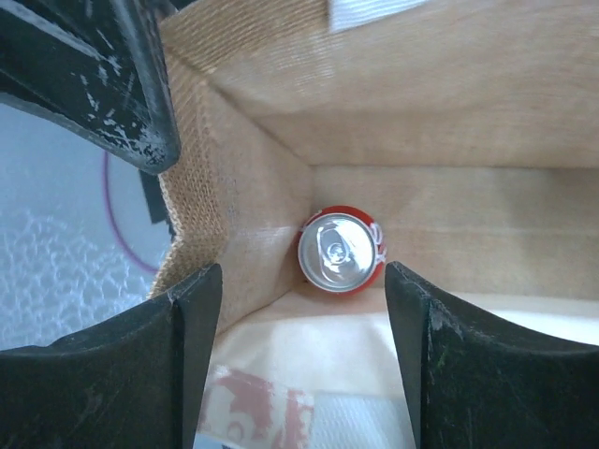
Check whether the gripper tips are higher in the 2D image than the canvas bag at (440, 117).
No.
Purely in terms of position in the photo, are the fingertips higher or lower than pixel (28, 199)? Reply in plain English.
In the photo, the fingertips appear lower than pixel (28, 199).
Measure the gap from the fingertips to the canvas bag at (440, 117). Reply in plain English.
Straight-line range from the fingertips to the canvas bag at (440, 117): 16.0 cm.
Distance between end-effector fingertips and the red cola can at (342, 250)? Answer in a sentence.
Measured at the fingertips, my distance to the red cola can at (342, 250) is 10.7 cm.
